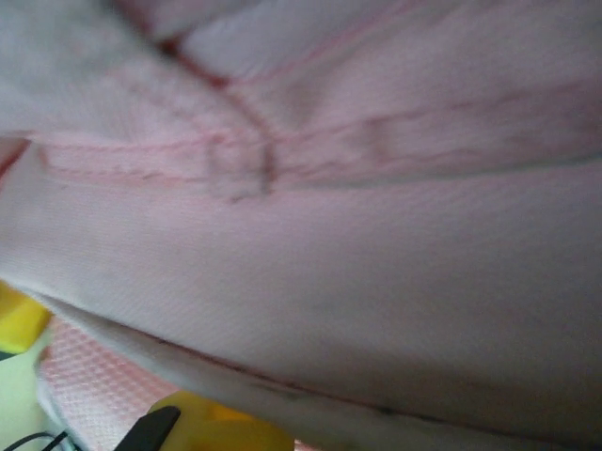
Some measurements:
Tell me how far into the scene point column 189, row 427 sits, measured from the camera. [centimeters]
5.8
